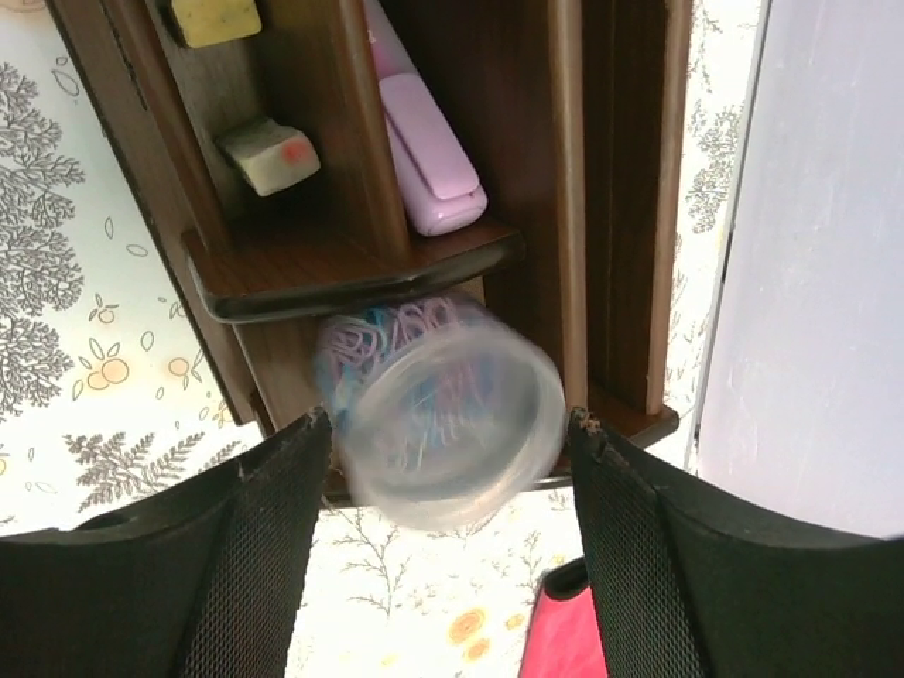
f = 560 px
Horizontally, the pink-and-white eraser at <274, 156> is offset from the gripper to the left.
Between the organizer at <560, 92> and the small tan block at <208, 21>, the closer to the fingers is the organizer.
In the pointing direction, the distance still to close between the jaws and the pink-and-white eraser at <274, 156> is 6.1 centimetres.
